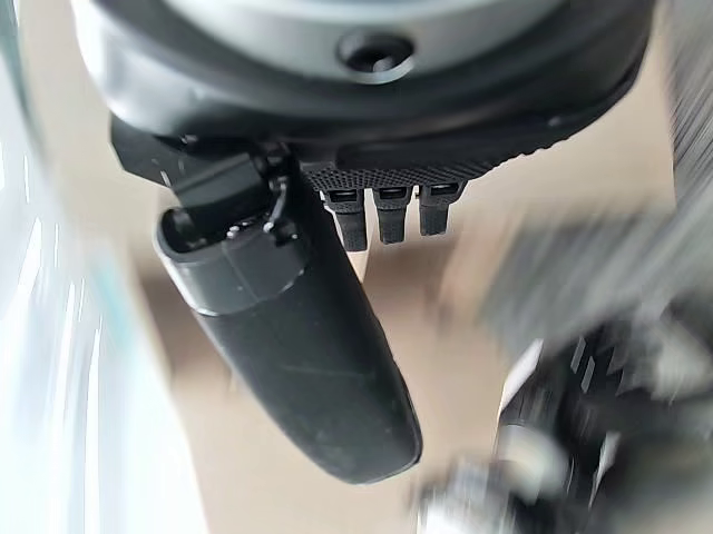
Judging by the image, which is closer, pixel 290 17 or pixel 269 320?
pixel 290 17

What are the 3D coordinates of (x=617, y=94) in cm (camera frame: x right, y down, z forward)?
(4.7, -3.3, 6.0)

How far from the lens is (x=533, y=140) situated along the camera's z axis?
6.2cm

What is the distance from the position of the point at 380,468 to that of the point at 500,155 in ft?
0.268

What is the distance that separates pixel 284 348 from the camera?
65mm

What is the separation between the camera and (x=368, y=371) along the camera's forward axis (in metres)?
0.073

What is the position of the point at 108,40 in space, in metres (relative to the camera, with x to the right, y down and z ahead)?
(-0.033, -0.032, 0.045)

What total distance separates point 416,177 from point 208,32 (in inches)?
1.88

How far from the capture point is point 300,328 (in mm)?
63

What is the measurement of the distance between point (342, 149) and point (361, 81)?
12 mm

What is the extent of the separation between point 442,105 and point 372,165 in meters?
0.016

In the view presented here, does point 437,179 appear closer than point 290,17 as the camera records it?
No

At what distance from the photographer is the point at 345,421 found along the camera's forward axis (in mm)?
77

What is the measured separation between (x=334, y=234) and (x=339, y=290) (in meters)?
0.011

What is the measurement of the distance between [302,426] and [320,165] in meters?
0.057

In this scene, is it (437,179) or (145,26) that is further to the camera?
(437,179)

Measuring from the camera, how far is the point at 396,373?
0.270ft

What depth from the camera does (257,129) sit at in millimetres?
54

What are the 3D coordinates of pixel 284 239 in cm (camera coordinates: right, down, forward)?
(-1.2, -0.6, 5.5)

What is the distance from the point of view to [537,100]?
54mm

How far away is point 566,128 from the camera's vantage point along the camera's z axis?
62 millimetres
